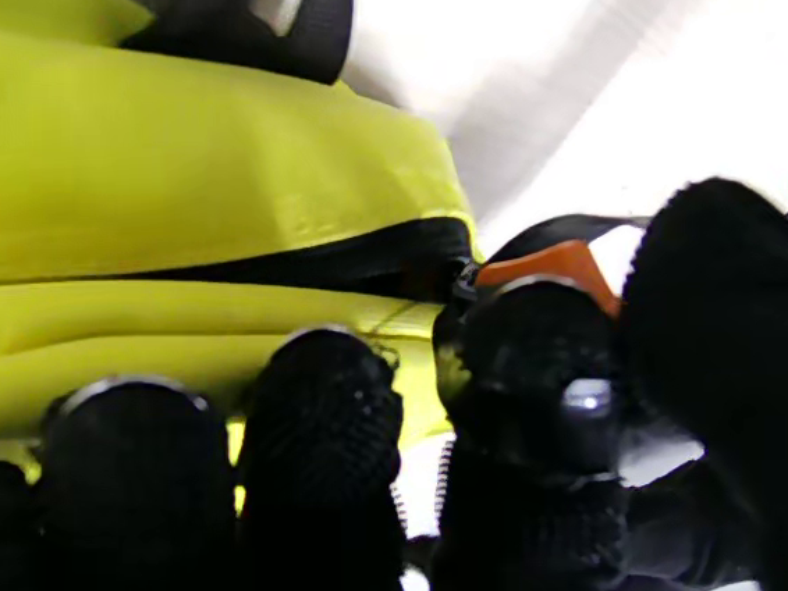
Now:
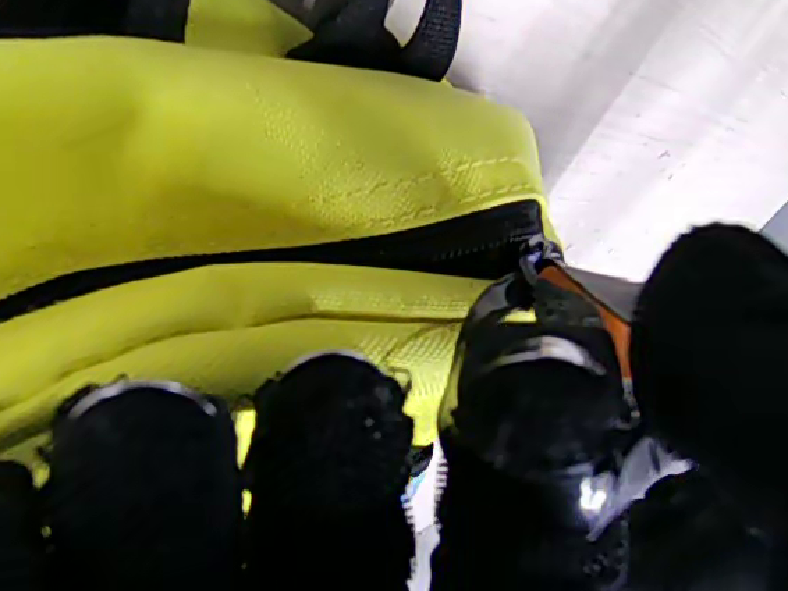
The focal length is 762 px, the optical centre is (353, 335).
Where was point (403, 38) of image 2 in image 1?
[278, 30]
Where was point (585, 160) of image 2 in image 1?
[524, 189]
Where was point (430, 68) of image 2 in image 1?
[318, 69]
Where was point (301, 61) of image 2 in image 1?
[136, 52]
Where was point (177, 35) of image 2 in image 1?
out of view
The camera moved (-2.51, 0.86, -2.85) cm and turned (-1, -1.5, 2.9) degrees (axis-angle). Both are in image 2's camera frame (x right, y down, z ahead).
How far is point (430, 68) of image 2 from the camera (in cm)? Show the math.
Match in image 1: (318, 69)
Lens distortion: small
Corrected for the turn = (318, 69) rotated by (1, 1.5, -2.9) degrees = (324, 56)
Parallax in x = 324 - 430 = -106 px
Pixels from centre = 324 - 353 = -29 px
Depth = (focal length * move right - pixels from centre * move ahead) / parallax = (762 * (-2.51) - (-29) * (-2.85)) / (-106) = (-1912.62 - 82.65) / (-106) = -1995.27 / (-106) = 18.8 cm
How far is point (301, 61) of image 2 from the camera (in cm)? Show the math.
Match in image 1: (136, 52)
Lens distortion: small
Corrected for the turn = (136, 52) rotated by (1, 1.5, -2.9) degrees = (142, 50)
Parallax in x = 142 - 301 = -159 px
Pixels from centre = 142 - 353 = -211 px
Depth = (focal length * move right - pixels from centre * move ahead) / parallax = (762 * (-2.51) - (-211) * (-2.85)) / (-159) = (-1912.62 - 601.35) / (-159) = -2513.97 / (-159) = 15.8 cm
